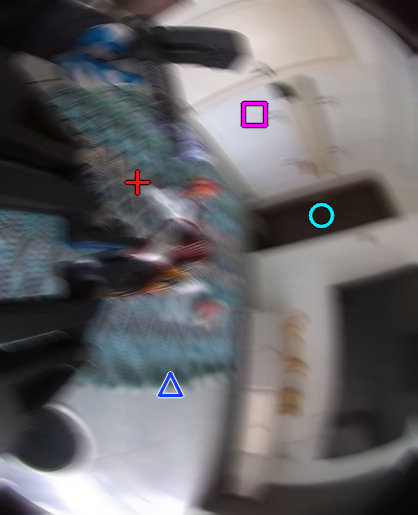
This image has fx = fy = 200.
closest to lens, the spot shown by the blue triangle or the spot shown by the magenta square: spot shown by the blue triangle
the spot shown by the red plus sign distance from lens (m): 0.31
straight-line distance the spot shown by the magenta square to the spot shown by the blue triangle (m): 2.20
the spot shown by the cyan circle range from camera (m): 2.19
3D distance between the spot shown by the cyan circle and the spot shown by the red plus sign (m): 2.61
